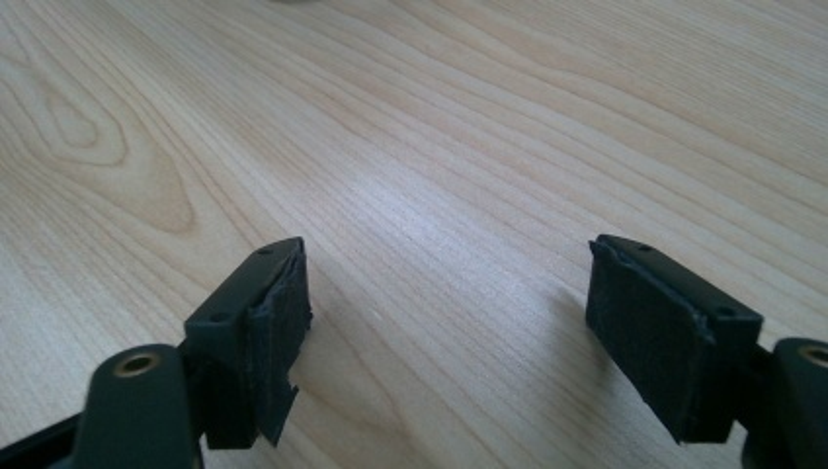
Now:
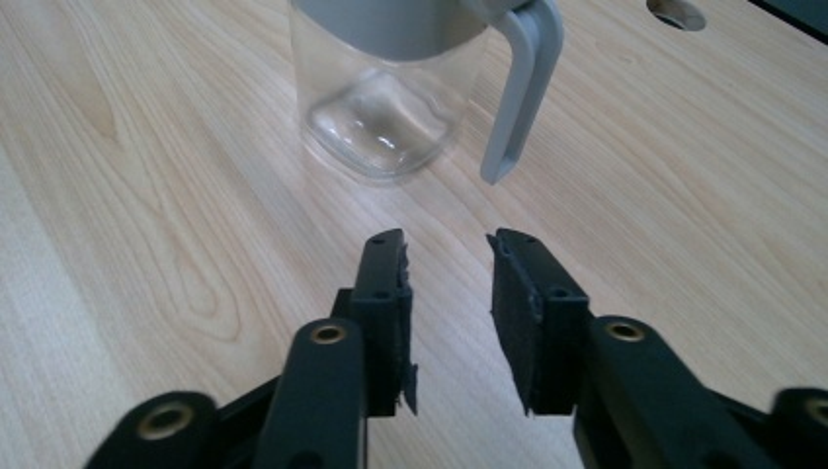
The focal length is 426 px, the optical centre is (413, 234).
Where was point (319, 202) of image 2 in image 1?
[217, 26]
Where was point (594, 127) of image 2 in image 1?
out of view
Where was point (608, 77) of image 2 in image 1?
out of view
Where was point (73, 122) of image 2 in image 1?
out of view
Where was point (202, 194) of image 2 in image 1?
[78, 41]
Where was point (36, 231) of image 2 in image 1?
out of view
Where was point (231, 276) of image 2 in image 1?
[115, 107]
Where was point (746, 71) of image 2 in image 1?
out of view
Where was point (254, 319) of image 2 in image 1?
[145, 141]
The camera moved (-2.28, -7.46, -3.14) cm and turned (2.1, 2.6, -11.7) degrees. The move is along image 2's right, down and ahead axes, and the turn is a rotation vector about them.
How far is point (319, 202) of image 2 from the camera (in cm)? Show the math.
Same point in image 1: (217, 26)
Lens distortion: small
With the camera's turn undone = (217, 26) rotated by (-2.1, -2.6, 11.7) degrees = (242, 4)
Shift in y = 4 - 202 = -198 px
Pixels from centre = 4 - 234 = -230 px
Depth = (focal length · move down - pixels from centre · move ahead) / shift = (426 · (-7.46) - (-230) · (-3.14)) / (-198) = (-3177.96 - 722.2) / (-198) = -3900.16 / (-198) = 19.7 cm
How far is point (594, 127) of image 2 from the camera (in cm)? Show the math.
Same point in image 1: out of view, so can't triangulate
Estimated depth ≈ 25.2 cm
